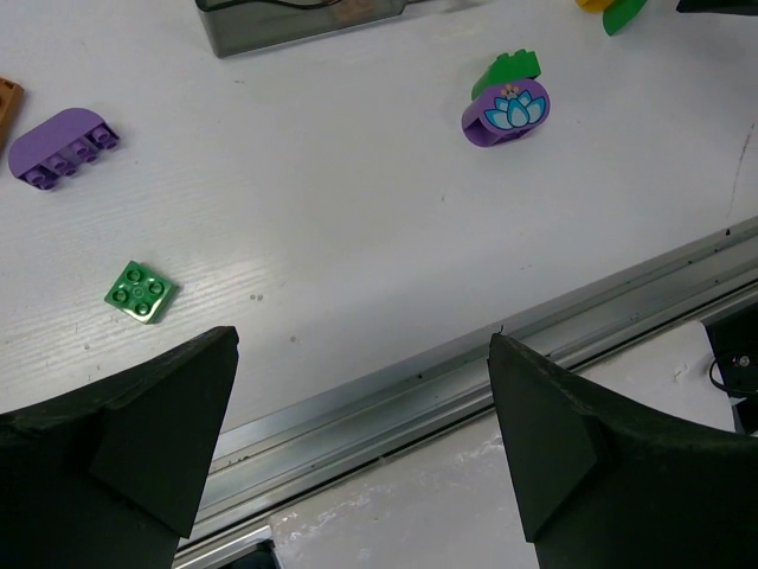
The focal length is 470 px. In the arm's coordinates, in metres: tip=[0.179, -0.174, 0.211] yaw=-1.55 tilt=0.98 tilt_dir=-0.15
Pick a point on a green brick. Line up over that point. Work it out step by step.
Green brick: at (140, 293)
Spot straight below the gripper: (306, 332)
Error right in the image ~ -0.110 m
Error up in the image ~ 0.025 m
Image right, in the arm's axes = (cos(yaw), sin(yaw)) = (cos(-1.55), sin(-1.55)) = (0.021, -1.000)
Image up, in the arm's axes = (-sin(yaw), cos(yaw)) = (1.000, 0.021)
Move = error right * image right + error up * image up = -0.110 * (0.021, -1.000) + 0.025 * (1.000, 0.021) = (0.023, 0.111) m
New position = tip + move = (0.179, -0.174) + (0.023, 0.111) = (0.202, -0.063) m
Distance to move = sqrt(0.023**2 + 0.111**2) = 0.113 m
Already lined up (within 0.02 m)? 0.113 >= 0.02, so no
